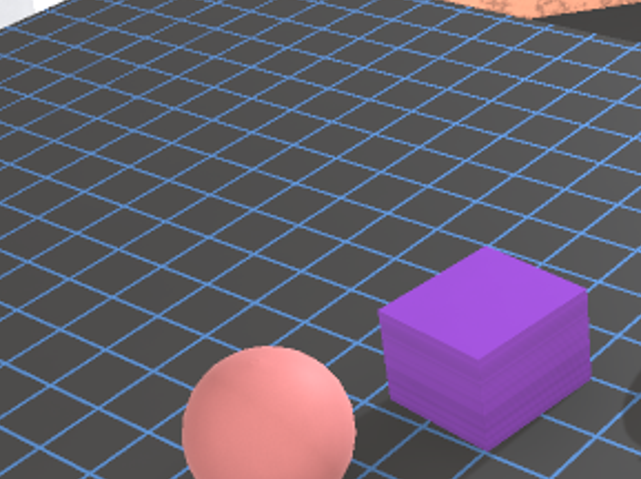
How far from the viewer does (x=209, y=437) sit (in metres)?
0.580

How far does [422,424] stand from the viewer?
0.652 metres

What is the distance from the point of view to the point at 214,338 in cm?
73.1

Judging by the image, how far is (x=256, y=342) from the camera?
28.48 inches
